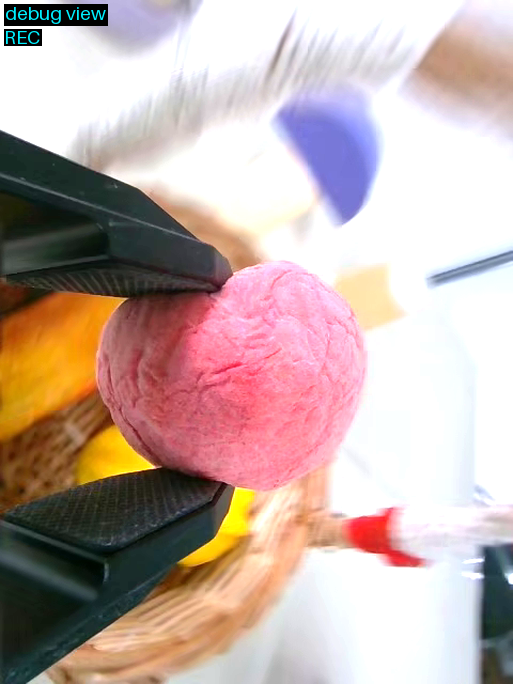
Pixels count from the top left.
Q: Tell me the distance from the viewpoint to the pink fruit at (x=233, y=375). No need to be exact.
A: About 8 centimetres
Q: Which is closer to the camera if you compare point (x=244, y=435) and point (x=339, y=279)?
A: Point (x=244, y=435)
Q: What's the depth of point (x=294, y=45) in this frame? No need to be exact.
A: About 9 centimetres
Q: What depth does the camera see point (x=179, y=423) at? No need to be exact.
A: About 8 centimetres
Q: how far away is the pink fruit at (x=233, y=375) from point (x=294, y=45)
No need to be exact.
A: About 8 centimetres
